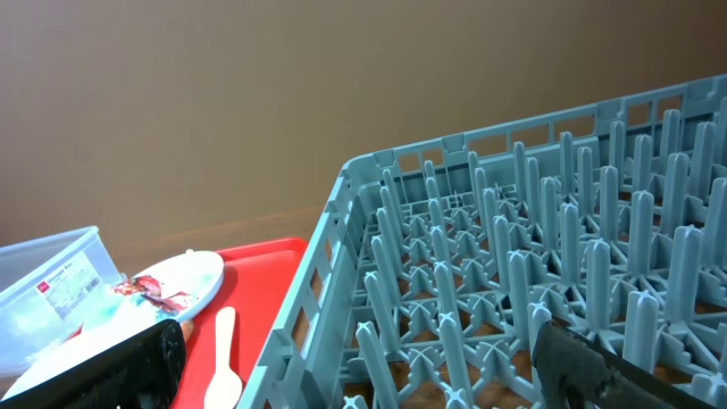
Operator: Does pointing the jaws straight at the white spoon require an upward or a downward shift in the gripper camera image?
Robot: down
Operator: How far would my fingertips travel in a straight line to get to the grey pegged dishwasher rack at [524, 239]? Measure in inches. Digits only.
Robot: 13.4
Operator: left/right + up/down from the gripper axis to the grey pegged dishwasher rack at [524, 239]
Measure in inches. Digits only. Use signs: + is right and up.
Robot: 6.8, -4.9
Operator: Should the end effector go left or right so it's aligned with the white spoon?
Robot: left
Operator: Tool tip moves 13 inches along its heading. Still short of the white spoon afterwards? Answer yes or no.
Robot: No
